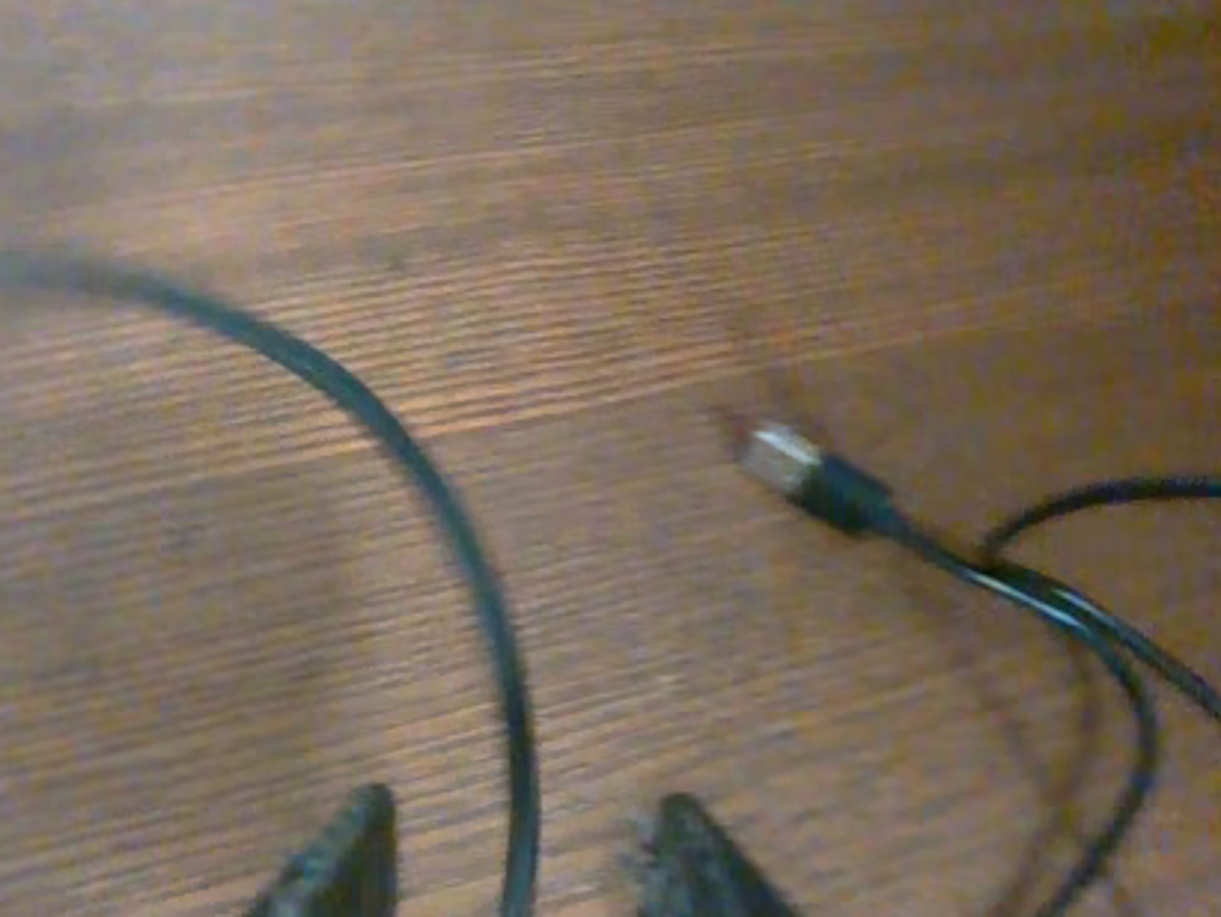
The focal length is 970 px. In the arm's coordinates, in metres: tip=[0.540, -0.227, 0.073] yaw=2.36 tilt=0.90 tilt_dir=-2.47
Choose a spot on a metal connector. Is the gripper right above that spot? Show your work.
Metal connector: pixel (775, 457)
Going straight down, the gripper lands at: (466, 891)
Offset right in the image ≈ 0.063 m
Offset up in the image ≈ 0.086 m
Image right, in the arm's axes = (cos(yaw), sin(yaw)) = (cos(2.36), sin(2.36)) = (-0.710, 0.704)
Image up, in the arm's axes = (-sin(yaw), cos(yaw)) = (-0.704, -0.710)
Move = offset right × image right + offset up × image up = 0.063 × (-0.710, 0.704) + 0.086 × (-0.704, -0.710) = (-0.105, -0.017) m
New position = tip + move = (0.540, -0.227) + (-0.105, -0.017) = (0.435, -0.244) m
Distance to move = √((-0.105)² + (-0.017)²) = 0.106 m
Lined up (within 0.02 m)? 0.106 ≥ 0.02, so no
